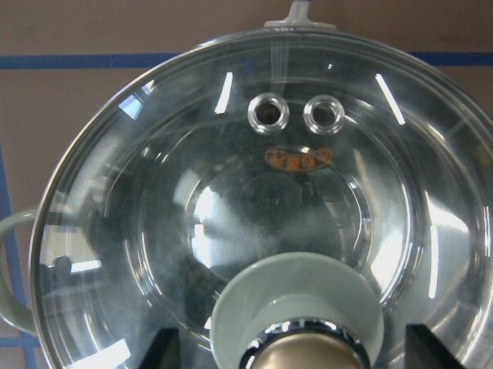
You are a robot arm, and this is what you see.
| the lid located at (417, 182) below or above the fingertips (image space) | above |
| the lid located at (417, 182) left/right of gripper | right |
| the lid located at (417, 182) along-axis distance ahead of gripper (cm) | 6.9 |
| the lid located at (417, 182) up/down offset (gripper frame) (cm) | up by 6.0 |
